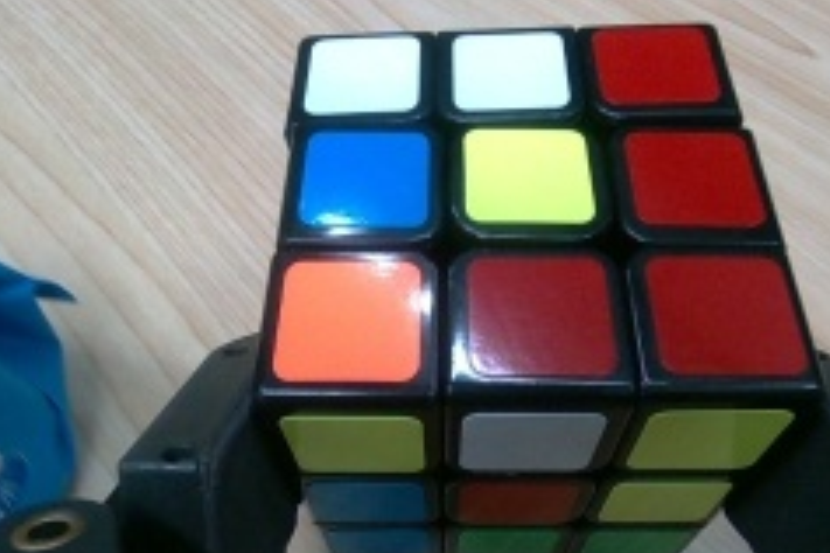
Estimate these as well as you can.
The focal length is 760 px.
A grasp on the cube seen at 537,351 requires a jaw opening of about 1.7 centimeters.
